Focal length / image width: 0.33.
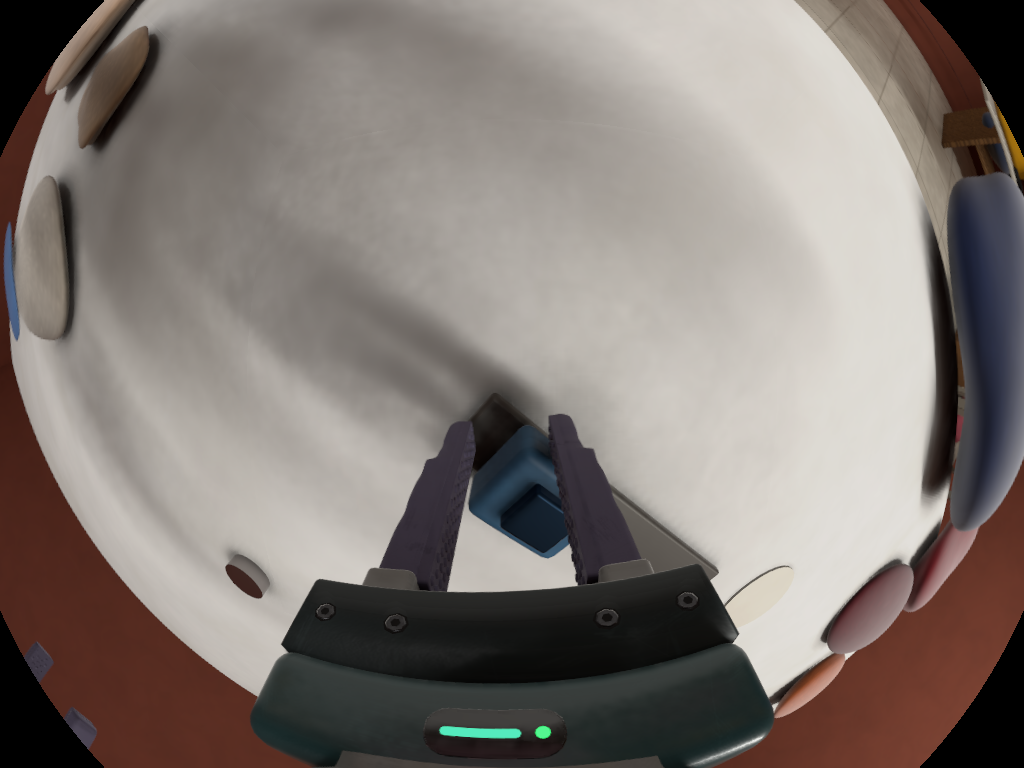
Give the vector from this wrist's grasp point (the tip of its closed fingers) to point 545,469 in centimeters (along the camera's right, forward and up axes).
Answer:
(1.6, -1.5, -1.5)

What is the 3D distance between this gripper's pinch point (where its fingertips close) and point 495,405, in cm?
2.2

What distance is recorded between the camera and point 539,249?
16.8 cm

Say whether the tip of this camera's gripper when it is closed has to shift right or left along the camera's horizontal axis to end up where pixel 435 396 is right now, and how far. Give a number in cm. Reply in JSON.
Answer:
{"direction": "left", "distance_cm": 4.4}

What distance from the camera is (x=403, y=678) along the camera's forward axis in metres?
0.037

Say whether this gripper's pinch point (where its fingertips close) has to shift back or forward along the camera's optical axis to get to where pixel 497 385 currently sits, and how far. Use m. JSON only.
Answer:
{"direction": "forward", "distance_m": 0.023}

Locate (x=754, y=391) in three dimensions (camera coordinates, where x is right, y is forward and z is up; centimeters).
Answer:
(16.6, 19.0, -0.5)

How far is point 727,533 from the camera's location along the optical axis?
226 millimetres

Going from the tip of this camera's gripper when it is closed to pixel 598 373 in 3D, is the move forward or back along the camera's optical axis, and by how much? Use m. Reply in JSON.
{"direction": "forward", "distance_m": 0.021}

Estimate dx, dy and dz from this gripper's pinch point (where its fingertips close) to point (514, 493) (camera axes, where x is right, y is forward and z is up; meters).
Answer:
(0.002, -0.012, -0.028)

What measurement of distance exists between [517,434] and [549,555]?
2.76 inches

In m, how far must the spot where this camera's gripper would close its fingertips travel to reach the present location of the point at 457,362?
0.051

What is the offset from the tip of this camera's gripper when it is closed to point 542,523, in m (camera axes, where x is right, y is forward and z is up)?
(0.015, -0.018, -0.041)

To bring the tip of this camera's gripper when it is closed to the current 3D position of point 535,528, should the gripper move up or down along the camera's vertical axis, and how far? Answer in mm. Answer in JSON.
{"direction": "down", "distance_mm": 44}

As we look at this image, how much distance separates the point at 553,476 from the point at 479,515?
4.3cm

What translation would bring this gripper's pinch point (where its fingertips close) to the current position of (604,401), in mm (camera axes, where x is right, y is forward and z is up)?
(54, 25, 14)

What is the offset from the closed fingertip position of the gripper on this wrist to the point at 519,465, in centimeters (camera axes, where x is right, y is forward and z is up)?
(0.4, -1.5, -1.3)

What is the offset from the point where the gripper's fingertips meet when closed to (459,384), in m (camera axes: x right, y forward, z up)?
(-0.029, 0.023, 0.024)

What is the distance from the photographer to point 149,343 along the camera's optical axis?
0.589 feet

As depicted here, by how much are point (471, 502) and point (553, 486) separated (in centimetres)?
4.2
